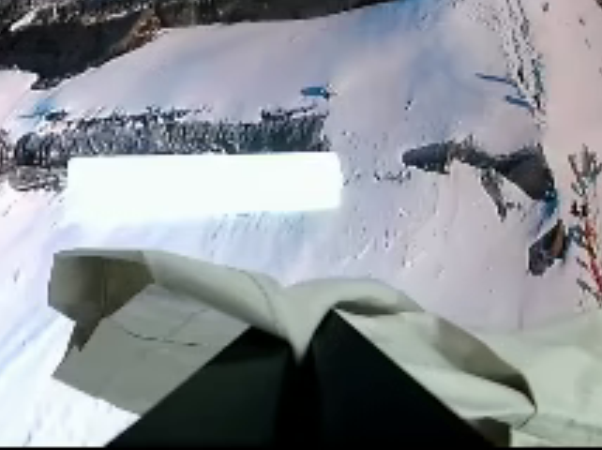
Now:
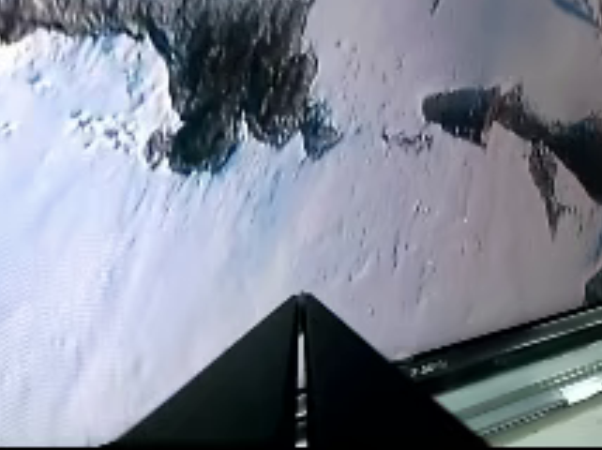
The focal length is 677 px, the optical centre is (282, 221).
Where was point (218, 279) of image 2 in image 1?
out of view
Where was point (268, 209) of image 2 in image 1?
out of view
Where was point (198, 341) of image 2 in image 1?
out of view
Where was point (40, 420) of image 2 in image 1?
out of view
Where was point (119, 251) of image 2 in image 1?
out of view
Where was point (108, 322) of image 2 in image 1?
out of view
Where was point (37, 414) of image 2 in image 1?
out of view
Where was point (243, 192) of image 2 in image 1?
out of view
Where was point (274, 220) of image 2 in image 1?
out of view
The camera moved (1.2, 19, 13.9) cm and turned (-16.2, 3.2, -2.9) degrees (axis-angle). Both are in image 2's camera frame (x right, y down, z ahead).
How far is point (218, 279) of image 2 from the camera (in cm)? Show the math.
Same point in image 1: out of view, so can't triangulate
Depth by eye ≈ 34.9 cm
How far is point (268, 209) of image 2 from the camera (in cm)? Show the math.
Same point in image 1: out of view, so can't triangulate
Depth by eye ≈ 35.9 cm
